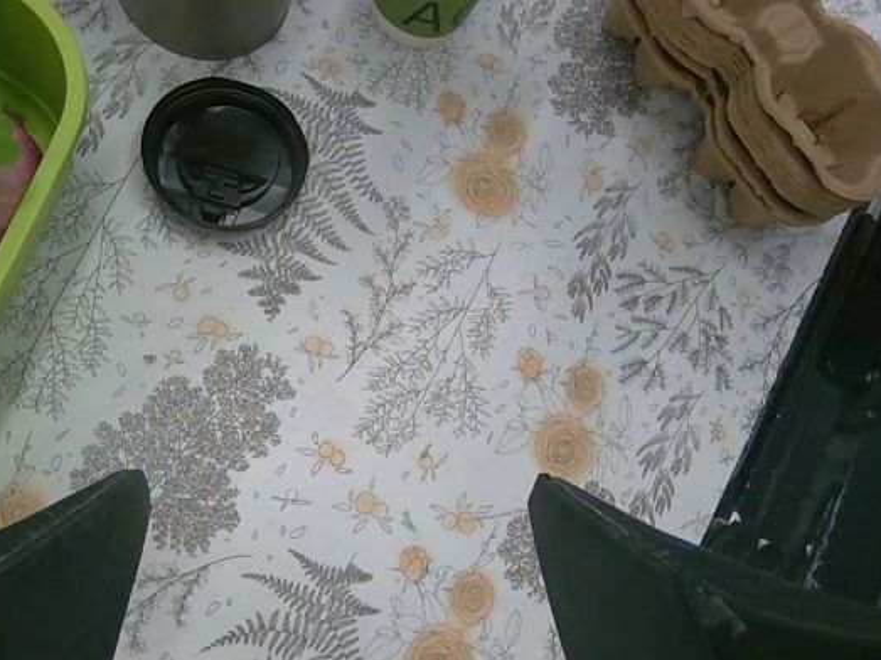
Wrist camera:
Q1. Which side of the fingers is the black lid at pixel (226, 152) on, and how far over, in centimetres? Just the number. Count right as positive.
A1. -6.9

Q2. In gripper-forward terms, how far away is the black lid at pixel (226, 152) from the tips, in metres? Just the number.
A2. 0.276

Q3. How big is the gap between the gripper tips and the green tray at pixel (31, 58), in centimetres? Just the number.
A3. 30.4

